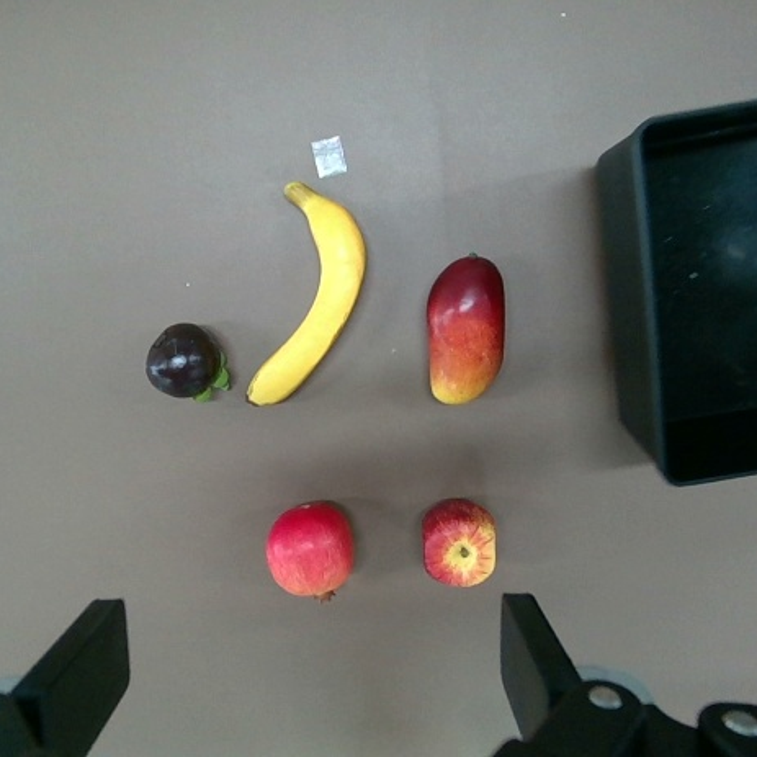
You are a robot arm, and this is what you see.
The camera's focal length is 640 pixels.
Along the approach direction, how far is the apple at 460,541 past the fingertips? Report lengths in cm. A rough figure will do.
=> 35 centimetres forward.
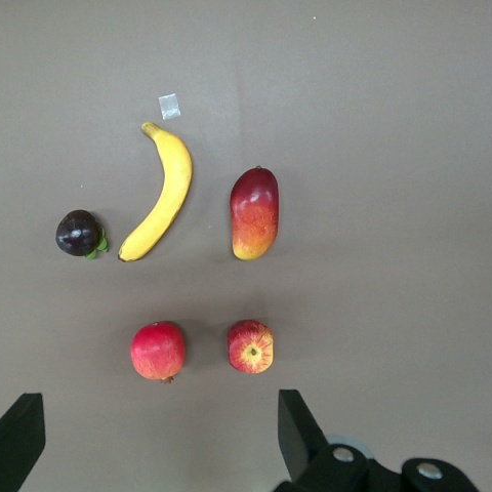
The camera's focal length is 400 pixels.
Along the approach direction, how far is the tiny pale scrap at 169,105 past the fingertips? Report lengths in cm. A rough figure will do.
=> 39 centimetres forward.
